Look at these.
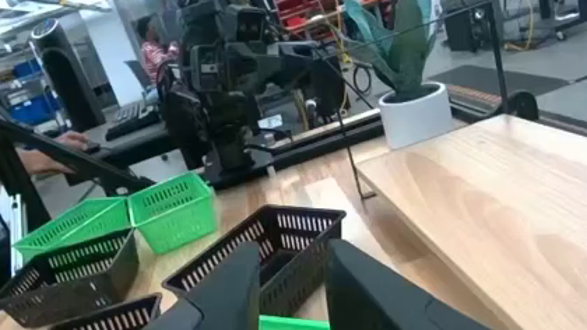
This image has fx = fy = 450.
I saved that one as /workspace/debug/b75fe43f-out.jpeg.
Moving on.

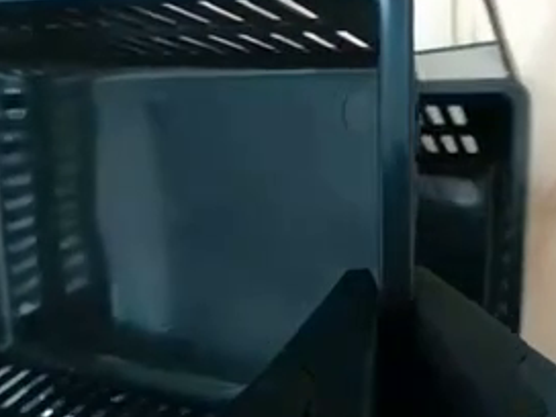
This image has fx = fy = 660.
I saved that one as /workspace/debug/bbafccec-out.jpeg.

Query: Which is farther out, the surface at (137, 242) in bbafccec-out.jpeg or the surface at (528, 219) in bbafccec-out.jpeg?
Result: the surface at (528, 219) in bbafccec-out.jpeg
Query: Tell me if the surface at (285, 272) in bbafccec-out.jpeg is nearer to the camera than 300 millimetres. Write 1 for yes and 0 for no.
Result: 1
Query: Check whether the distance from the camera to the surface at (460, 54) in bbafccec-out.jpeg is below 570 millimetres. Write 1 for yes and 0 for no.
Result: 1
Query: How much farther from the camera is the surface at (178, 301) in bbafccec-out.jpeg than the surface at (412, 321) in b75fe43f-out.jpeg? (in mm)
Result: 120 millimetres
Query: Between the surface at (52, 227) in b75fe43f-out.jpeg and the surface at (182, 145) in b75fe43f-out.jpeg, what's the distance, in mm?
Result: 448 millimetres
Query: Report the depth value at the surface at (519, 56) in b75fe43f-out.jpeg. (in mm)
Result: 4033 millimetres
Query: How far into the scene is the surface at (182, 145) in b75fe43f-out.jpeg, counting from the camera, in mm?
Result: 1108 millimetres
